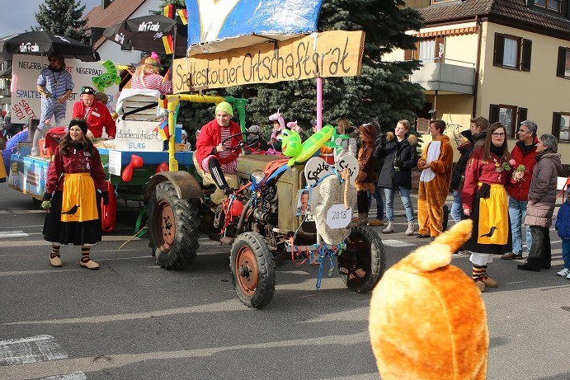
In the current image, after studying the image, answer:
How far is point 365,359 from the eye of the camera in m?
4.26

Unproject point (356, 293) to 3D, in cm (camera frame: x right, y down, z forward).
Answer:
(77, 111, 603)

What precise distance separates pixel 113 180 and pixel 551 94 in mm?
22315

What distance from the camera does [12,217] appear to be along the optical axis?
9.84m

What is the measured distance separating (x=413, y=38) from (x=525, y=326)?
39.7ft

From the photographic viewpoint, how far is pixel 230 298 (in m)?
5.68

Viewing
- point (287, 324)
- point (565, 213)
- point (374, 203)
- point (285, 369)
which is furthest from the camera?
point (374, 203)

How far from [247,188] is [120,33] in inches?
328

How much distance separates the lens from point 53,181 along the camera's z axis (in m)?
6.34

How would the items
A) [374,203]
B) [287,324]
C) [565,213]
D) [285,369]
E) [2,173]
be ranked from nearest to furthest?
[285,369]
[287,324]
[565,213]
[2,173]
[374,203]

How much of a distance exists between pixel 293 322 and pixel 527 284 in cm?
331

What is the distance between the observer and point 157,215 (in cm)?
697

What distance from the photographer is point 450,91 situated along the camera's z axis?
21323 millimetres

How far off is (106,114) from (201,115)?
5483 millimetres

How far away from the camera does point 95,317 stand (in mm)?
5008

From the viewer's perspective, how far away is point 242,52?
6554 millimetres

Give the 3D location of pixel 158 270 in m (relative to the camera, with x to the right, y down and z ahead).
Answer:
(-1.48, 0.95, 6.67)

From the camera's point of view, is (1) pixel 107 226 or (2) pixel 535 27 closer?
(1) pixel 107 226

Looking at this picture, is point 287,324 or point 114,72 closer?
point 287,324

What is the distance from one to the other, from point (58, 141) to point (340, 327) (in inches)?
198

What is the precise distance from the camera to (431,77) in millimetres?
20753

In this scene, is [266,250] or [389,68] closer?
[266,250]

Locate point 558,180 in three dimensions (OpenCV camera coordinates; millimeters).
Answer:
(3656, -121, 7390)
